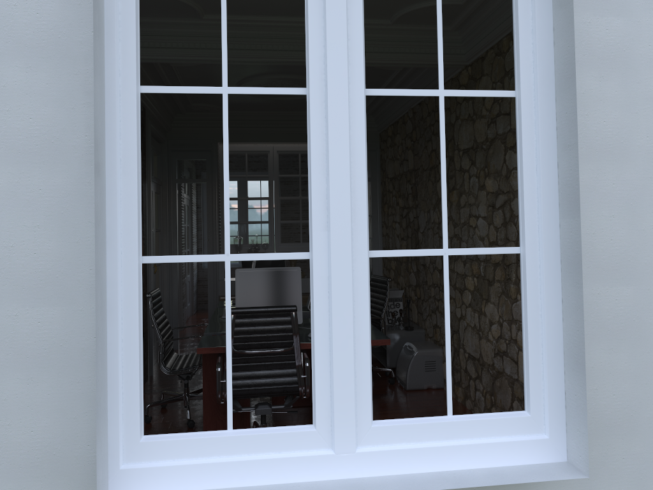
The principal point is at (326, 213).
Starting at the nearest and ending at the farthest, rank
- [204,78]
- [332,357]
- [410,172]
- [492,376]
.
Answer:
[332,357]
[492,376]
[204,78]
[410,172]

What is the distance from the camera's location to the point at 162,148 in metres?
7.13

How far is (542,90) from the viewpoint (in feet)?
6.41

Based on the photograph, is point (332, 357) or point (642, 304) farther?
point (642, 304)

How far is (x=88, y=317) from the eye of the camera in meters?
1.87

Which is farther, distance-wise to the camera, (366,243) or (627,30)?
(627,30)

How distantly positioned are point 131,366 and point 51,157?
0.73 metres

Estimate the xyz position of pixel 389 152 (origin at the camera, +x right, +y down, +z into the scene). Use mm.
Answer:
(796, -768, 7082)

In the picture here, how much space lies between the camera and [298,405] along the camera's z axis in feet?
15.6

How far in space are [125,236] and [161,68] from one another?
377cm

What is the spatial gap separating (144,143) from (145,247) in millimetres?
1062

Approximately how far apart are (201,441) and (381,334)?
239 cm

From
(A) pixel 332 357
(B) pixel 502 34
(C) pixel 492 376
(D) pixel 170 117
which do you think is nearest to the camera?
(A) pixel 332 357

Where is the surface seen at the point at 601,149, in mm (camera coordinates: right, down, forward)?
(1033, -239, 2120)

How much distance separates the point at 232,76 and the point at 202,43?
131 centimetres

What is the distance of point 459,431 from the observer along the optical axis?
1.89 meters

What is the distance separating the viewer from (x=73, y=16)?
1.89m

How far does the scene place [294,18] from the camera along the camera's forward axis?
4000 mm

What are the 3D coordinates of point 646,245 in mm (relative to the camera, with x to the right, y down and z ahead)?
(1207, 120, 2132)

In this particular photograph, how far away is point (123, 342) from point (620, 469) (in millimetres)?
1837

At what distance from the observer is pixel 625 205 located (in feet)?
6.98

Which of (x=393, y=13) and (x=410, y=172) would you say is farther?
(x=410, y=172)

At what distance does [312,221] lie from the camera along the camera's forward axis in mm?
1850
